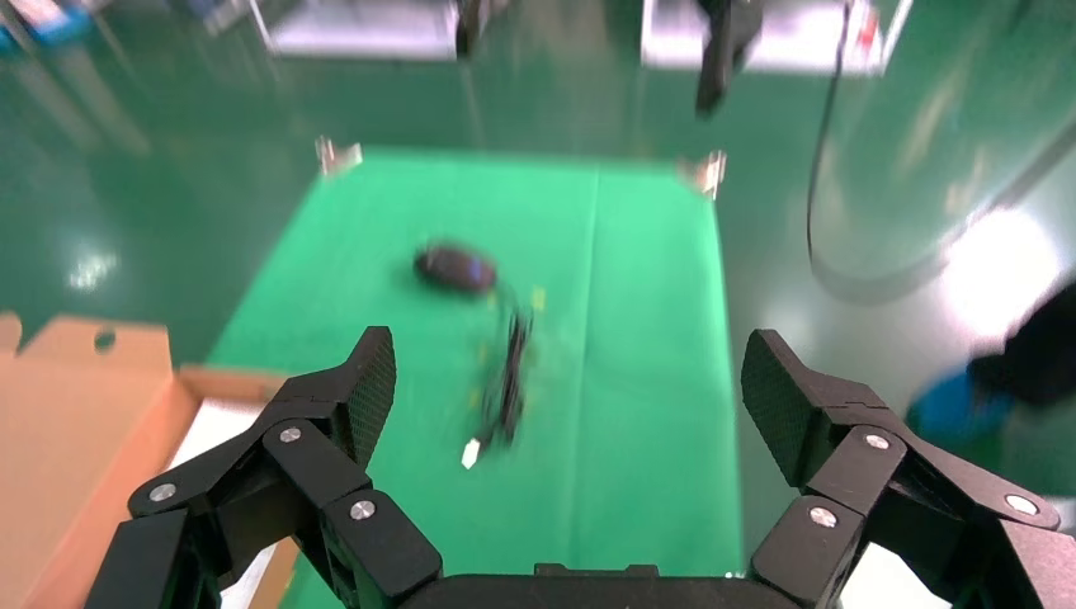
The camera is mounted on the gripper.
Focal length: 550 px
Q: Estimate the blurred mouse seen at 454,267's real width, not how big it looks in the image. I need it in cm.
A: 5.2 cm
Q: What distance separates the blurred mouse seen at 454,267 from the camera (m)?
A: 0.622 m
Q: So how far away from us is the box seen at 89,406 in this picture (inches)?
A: 19.7 in
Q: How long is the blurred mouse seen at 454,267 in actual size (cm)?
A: 9.7 cm
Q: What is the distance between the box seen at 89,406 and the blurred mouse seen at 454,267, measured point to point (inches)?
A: 14.4 in
